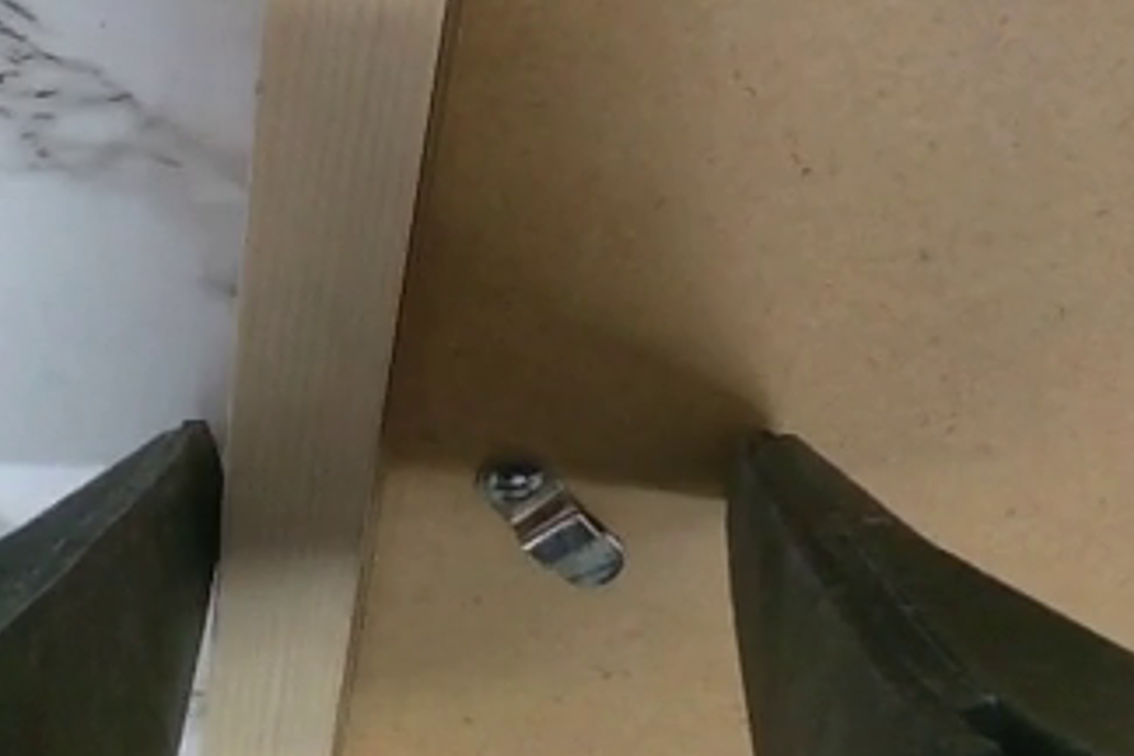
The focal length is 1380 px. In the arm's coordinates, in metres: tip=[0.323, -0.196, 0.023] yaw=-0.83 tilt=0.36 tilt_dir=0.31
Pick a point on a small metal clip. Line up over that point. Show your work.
Small metal clip: at (551, 526)
Spot straight below the gripper: (475, 431)
Gap right in the picture ≈ 0.009 m
Gap up in the picture ≈ -0.015 m
Picture right, in the arm's axes = (cos(yaw), sin(yaw)) = (cos(-0.83), sin(-0.83)) = (0.675, -0.738)
Picture up, in the arm's axes = (-sin(yaw), cos(yaw)) = (0.738, 0.675)
Move = gap right × picture right + gap up × picture up = 0.009 × (0.675, -0.738) + (-0.015) × (0.738, 0.675) = (-0.005, -0.017) m
New position = tip + move = (0.323, -0.196) + (-0.005, -0.017) = (0.318, -0.213) m
Distance to move = √((-0.005)² + (-0.017)²) = 0.018 m
Lined up already (within 0.02 m)? 0.018 < 0.02, so yes
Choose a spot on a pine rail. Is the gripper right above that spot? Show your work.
Pine rail: at (330, 141)
Spot straight below the gripper: (475, 431)
Gap right in the picture ≈ -0.012 m
Gap up in the picture ≈ 0.037 m
Picture right, in the arm's axes = (cos(yaw), sin(yaw)) = (cos(-0.83), sin(-0.83)) = (0.675, -0.738)
Picture up, in the arm's axes = (-sin(yaw), cos(yaw)) = (0.738, 0.675)
Move = gap right × picture right + gap up × picture up = -0.012 × (0.675, -0.738) + 0.037 × (0.738, 0.675) = (0.019, 0.034) m
New position = tip + move = (0.323, -0.196) + (0.019, 0.034) = (0.342, -0.162) m
Distance to move = √(0.019² + 0.034²) = 0.039 m
Lined up (within 0.02 m)? 0.039 ≥ 0.02, so no
